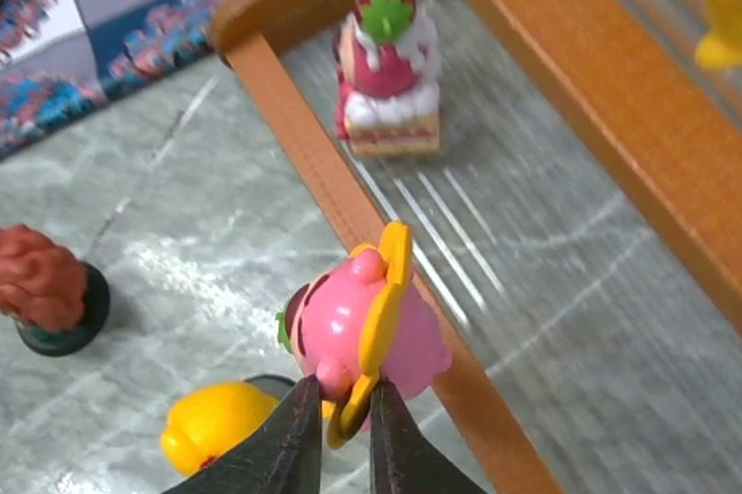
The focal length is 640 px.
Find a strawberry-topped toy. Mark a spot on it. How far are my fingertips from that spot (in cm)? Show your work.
Where the fingertips would meet: pixel (345, 396), depth ≈ 14.9 cm
Strawberry-topped toy: pixel (390, 58), depth ≈ 22.4 cm
Ahead = object depth - fingertip depth = 22.4 - 14.9 = 7.5 cm
Right of the fingertips ≈ 1.3 cm
Down from the fingertips ≈ -11.0 cm
Straight-line distance = √(ahead² + right² + down²) = √(7.5² + 1.3² + (-11.0)²) = 13.4 cm
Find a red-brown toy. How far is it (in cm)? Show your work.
Location: (21, 272)
Edges: (13, 316), (69, 252)
Apparent size = √((69 - 13)² + (316 - 252)²) = 85 px
Physical size ≈ 3.3 cm
Distance from the camera = focal length · physical size / apparent size = 640 · 3.3 / 85 = 24.8 cm
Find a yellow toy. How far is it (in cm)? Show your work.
Location: (211, 420)
Edges: (165, 451), (260, 388)
Apparent size = √((260 - 165)² + (451 - 388)²) = 114 px
Physical size ≈ 3.8 cm
Distance from the camera = focal length · physical size / apparent size = 640 · 3.8 / 114 = 21.3 cm
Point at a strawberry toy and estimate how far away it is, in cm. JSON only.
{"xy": [385, 2], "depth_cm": 20.9}
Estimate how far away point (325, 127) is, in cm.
30.0
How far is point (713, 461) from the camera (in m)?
0.24
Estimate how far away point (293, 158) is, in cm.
27.3
